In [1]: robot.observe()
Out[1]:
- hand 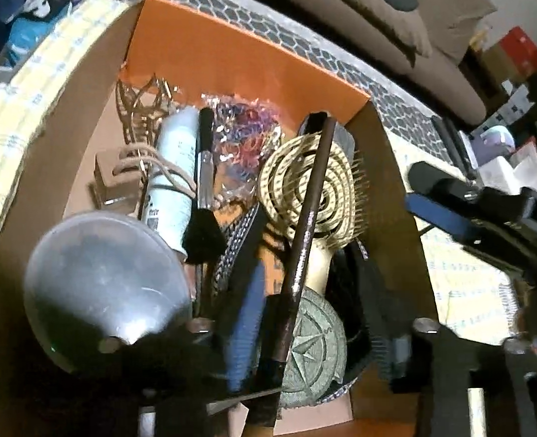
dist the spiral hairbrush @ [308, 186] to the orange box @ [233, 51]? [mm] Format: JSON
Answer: {"answer_mm": 135}
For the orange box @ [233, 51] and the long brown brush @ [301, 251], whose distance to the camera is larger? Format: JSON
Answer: {"answer": "orange box"}
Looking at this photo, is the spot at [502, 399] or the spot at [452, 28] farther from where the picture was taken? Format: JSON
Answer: {"answer": "spot at [452, 28]"}
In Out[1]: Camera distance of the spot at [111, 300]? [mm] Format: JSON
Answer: {"answer_mm": 125}
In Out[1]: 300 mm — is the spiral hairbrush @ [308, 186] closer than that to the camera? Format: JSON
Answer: {"answer": true}
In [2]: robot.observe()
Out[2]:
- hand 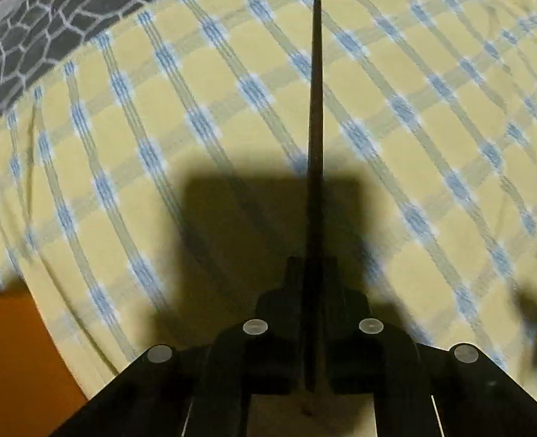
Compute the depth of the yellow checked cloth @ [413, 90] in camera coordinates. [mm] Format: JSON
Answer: {"answer_mm": 134}
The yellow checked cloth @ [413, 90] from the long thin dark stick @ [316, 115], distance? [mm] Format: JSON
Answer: {"answer_mm": 54}
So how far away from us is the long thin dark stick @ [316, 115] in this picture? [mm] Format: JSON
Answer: {"answer_mm": 135}
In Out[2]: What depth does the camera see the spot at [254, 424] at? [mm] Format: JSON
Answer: {"answer_mm": 120}
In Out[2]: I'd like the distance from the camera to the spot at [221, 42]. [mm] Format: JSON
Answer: {"answer_mm": 143}
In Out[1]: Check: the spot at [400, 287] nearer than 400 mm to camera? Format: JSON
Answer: {"answer": true}
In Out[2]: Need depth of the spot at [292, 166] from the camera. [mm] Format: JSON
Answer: {"answer_mm": 133}
